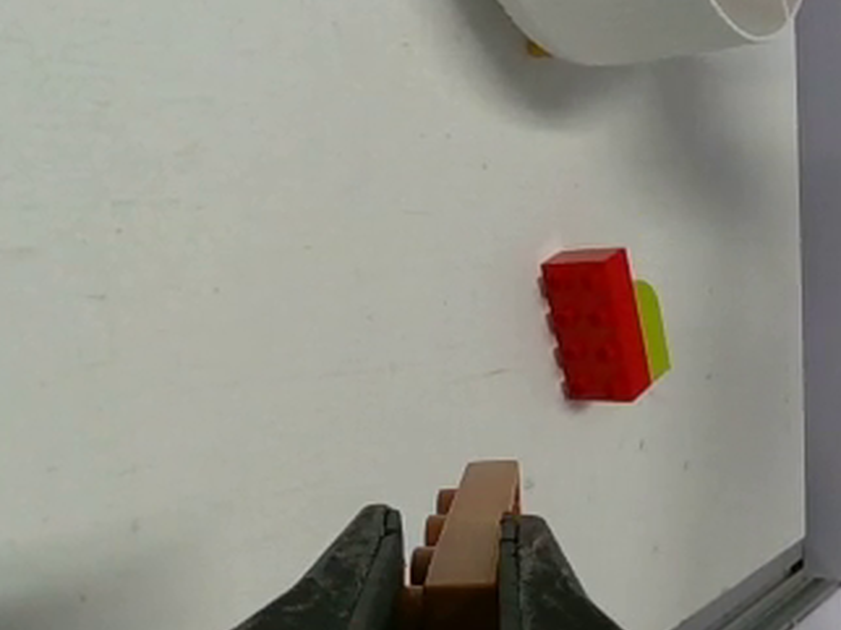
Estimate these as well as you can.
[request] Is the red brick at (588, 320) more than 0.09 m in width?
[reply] no
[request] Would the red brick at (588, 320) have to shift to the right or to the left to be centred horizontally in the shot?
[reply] left
